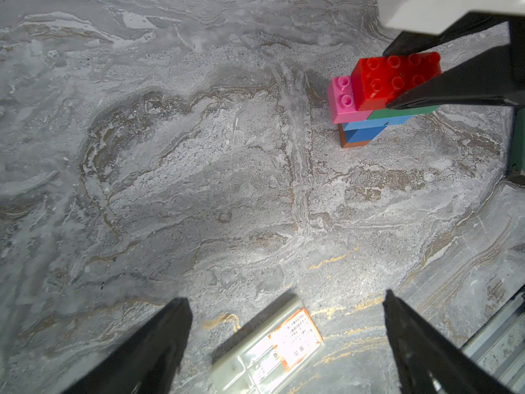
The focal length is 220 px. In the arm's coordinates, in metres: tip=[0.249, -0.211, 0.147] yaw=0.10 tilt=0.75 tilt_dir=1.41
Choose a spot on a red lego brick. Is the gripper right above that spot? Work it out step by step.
Red lego brick: at (383, 77)
Spot straight below the gripper: (257, 273)
Gap right in the image ≈ 0.081 m
Gap up in the image ≈ 0.143 m
Image right, in the arm's axes = (cos(yaw), sin(yaw)) = (cos(0.10), sin(0.10)) = (0.995, 0.100)
Image up, in the arm's axes = (-sin(yaw), cos(yaw)) = (-0.100, 0.995)
Move = gap right * image right + gap up * image up = 0.081 * (0.995, 0.100) + 0.143 * (-0.100, 0.995) = (0.066, 0.150) m
Goal = tip + move = (0.249, -0.211) + (0.066, 0.150) = (0.315, -0.061) m
Distance to move = sqrt(0.066^2 + 0.150^2) = 0.164 m
Lined up (within 0.02 m)? 0.164 >= 0.02, so no
